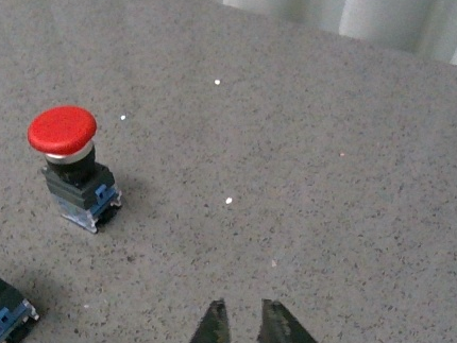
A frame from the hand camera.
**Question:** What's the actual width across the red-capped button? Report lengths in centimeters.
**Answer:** 3.6 centimetres

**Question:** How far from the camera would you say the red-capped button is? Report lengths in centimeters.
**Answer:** 23.3 centimetres

